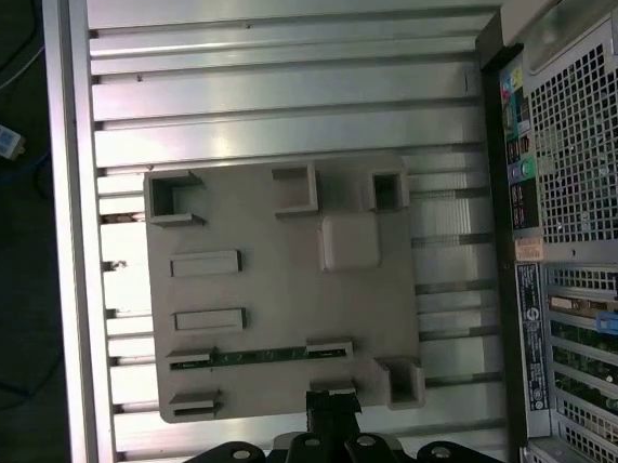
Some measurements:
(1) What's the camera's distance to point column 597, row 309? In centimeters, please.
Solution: 28.1 centimeters.
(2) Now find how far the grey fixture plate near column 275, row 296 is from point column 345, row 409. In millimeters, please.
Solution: 209 millimeters.
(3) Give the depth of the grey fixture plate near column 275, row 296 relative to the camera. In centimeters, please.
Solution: 34.9 centimeters.
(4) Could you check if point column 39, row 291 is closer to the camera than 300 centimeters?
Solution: Yes.
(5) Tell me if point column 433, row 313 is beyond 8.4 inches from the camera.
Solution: Yes.
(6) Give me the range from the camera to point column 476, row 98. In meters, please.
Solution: 0.372 meters.
